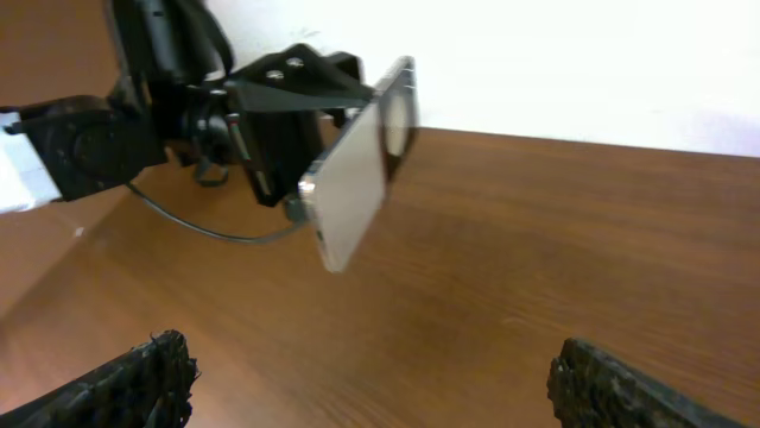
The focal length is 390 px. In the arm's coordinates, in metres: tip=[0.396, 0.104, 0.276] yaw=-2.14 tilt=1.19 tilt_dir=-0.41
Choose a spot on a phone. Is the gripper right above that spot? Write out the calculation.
Phone: at (344, 183)
Going straight down, the gripper lands: below the picture
Offset right in the picture: about -0.039 m
Offset up in the picture: about 0.121 m
Picture right, in the arm's axes = (cos(yaw), sin(yaw)) = (cos(-2.14), sin(-2.14)) = (-0.539, -0.842)
Picture up, in the arm's axes = (-sin(yaw), cos(yaw)) = (0.842, -0.539)
Move = offset right * picture right + offset up * picture up = -0.039 * (-0.539, -0.842) + 0.121 * (0.842, -0.539) = (0.123, -0.032) m
Target = tip + move = (0.396, 0.104) + (0.123, -0.032) = (0.519, 0.072) m
Length of the move = sqrt(0.123^2 + (-0.032)^2) = 0.127 m
Lined up (within 0.02 m)? 0.127 >= 0.02, so no
